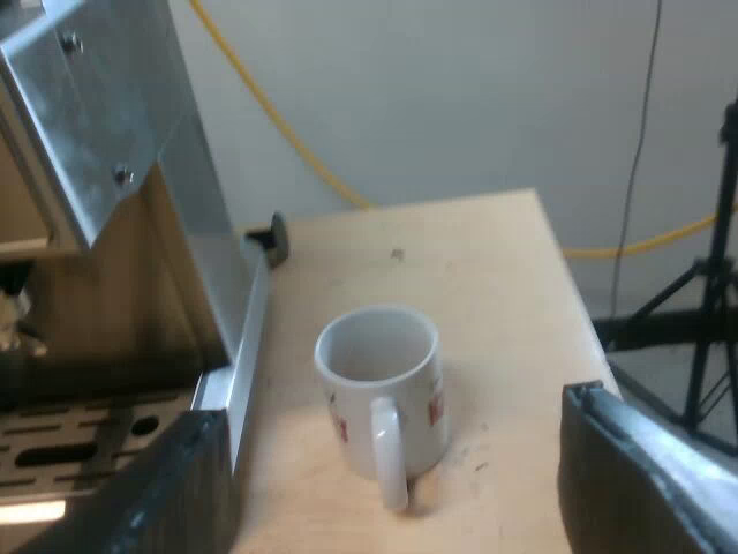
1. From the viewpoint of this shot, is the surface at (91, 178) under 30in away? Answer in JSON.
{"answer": true}
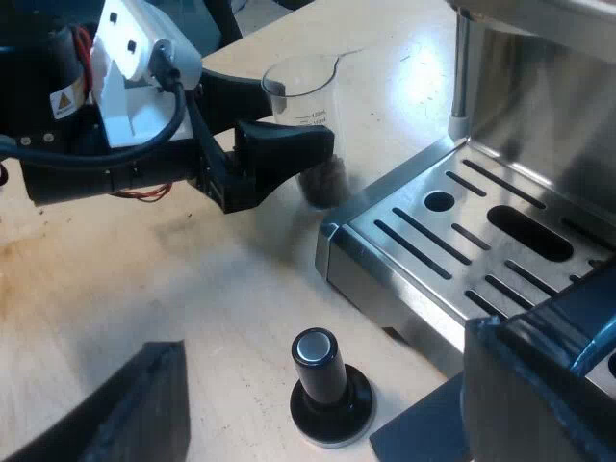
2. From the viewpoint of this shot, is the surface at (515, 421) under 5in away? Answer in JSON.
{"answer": true}
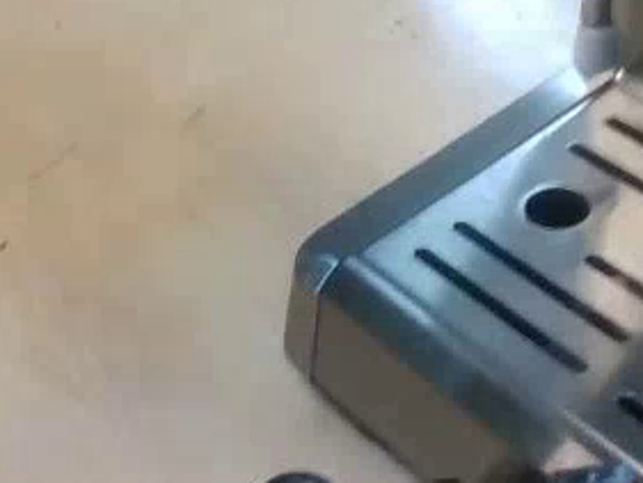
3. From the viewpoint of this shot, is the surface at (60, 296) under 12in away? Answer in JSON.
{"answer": false}
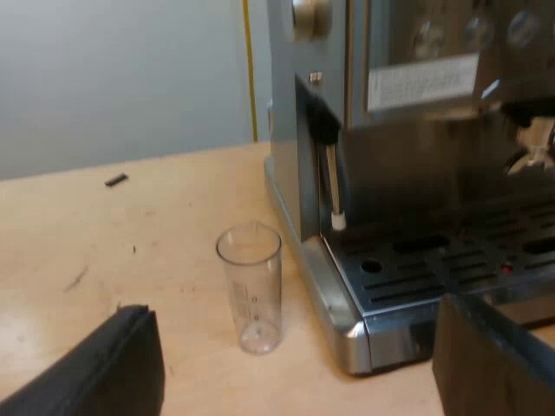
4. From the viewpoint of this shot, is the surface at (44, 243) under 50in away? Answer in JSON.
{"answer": true}
